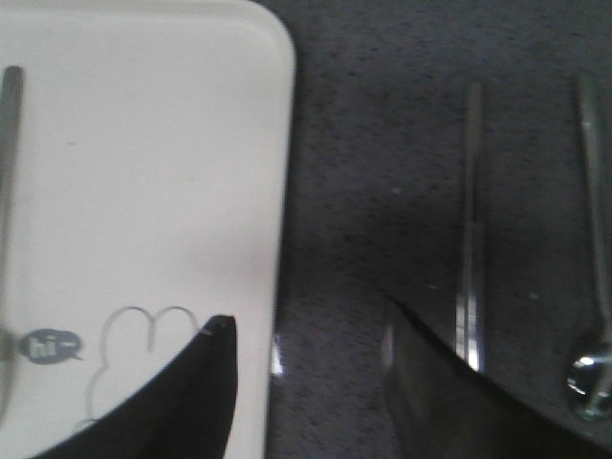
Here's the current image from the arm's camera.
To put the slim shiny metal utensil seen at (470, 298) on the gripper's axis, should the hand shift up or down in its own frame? down
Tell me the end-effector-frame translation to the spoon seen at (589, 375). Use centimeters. 14.4 cm right / 9.1 cm down / 10.4 cm forward
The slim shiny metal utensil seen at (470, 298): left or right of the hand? right
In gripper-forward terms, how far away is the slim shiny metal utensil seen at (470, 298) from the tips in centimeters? around 11.8 cm
